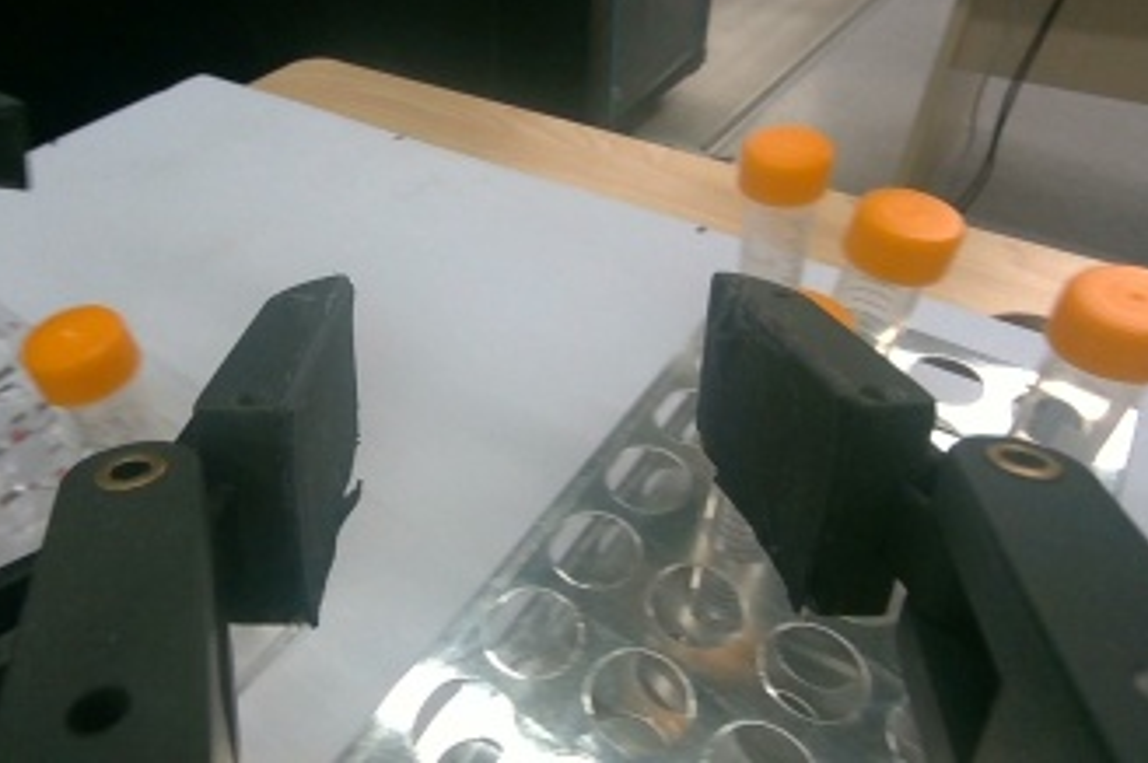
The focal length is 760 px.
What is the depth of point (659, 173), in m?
0.461
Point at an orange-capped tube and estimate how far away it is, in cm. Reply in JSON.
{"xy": [789, 155], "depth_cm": 17.7}
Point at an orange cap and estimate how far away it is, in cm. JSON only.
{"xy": [1128, 323], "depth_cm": 13.0}
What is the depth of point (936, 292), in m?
0.366
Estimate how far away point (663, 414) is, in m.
0.192
